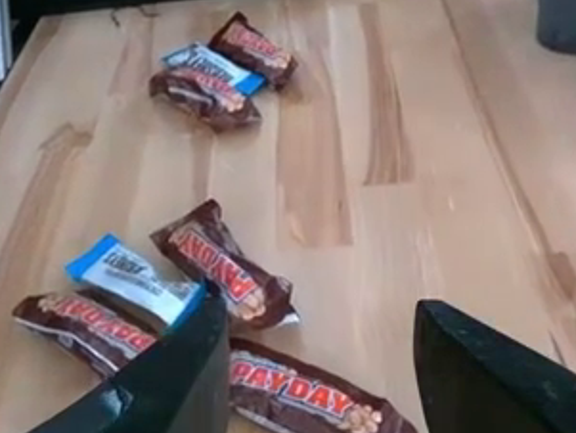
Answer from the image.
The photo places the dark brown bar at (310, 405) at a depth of 26 centimetres.
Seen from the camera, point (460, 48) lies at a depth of 48 centimetres.
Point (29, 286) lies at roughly 35 centimetres from the camera.
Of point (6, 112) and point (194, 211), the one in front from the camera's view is point (194, 211).
